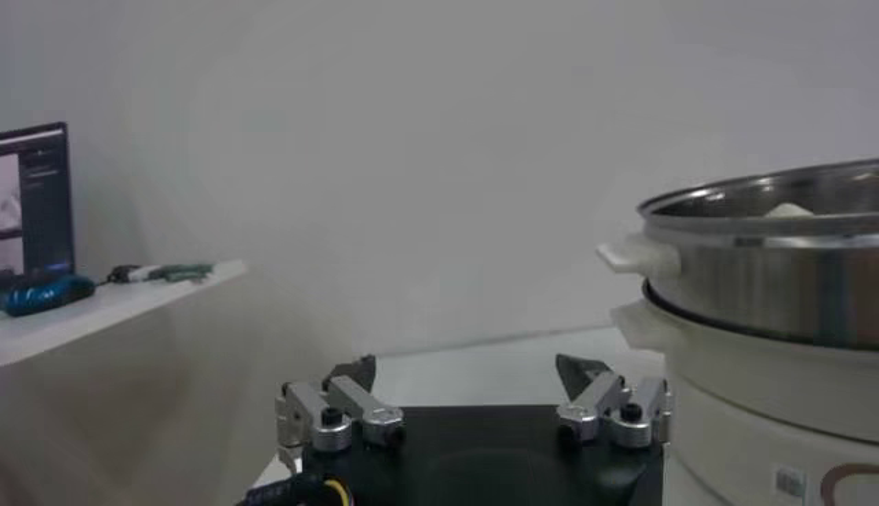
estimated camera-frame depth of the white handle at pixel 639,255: 33 centimetres
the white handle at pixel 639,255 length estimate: 7 centimetres
